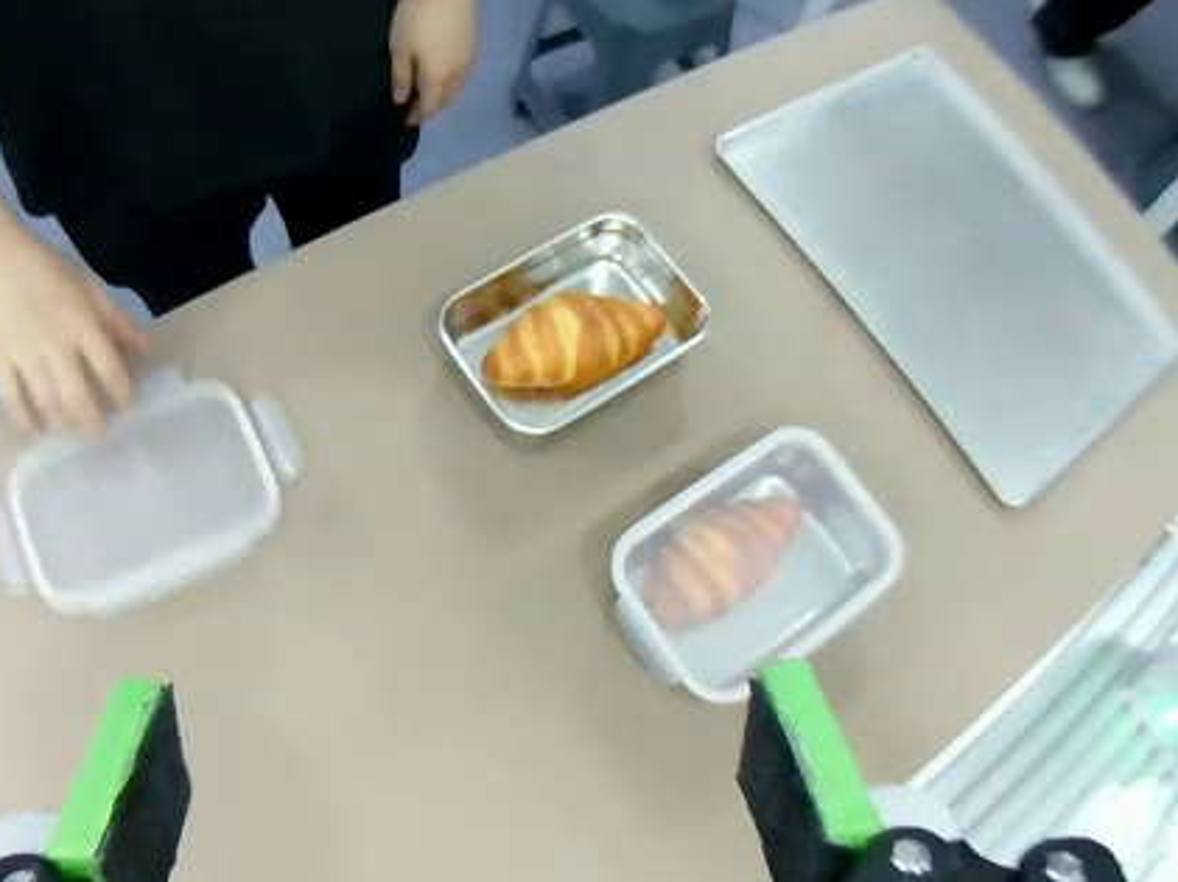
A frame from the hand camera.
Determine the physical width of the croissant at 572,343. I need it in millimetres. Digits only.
72

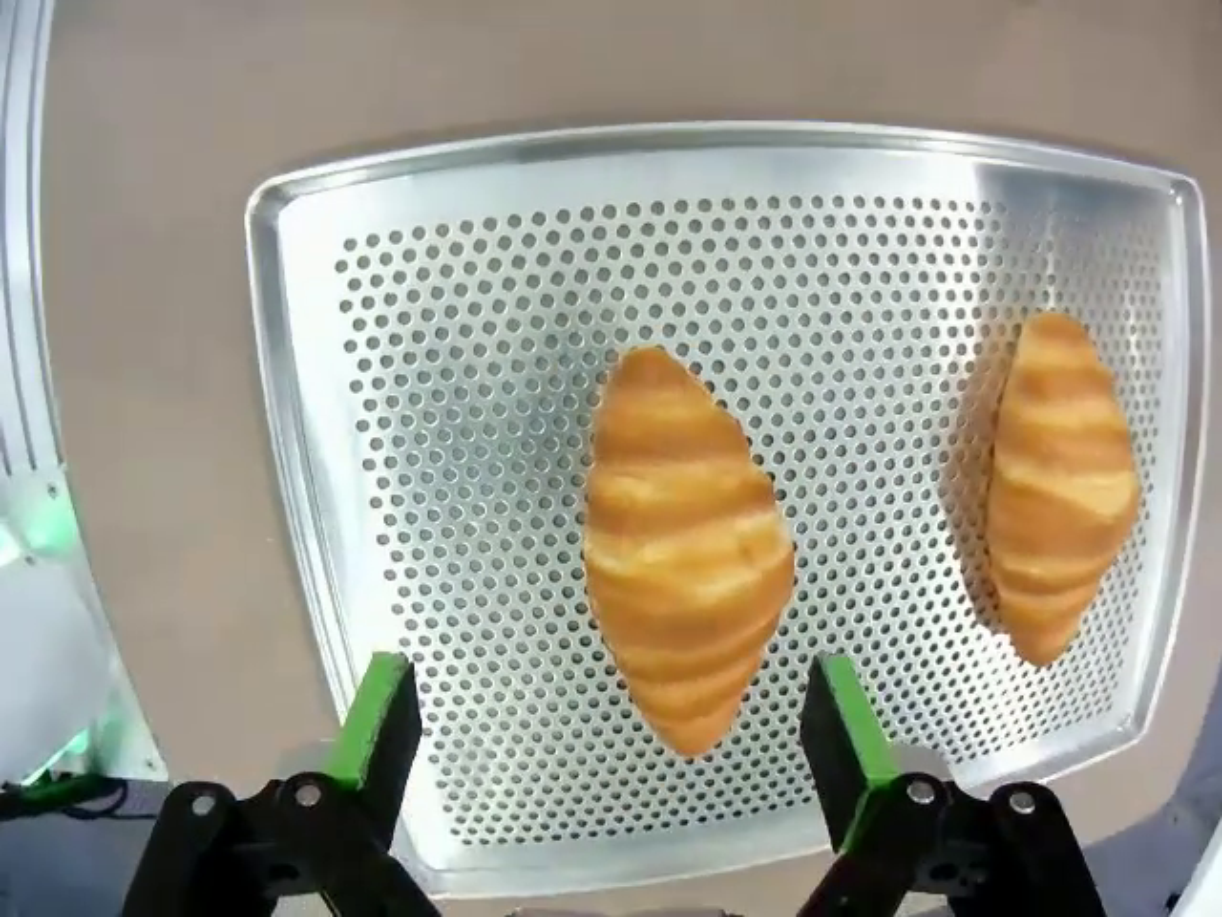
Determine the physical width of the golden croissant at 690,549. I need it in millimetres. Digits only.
63

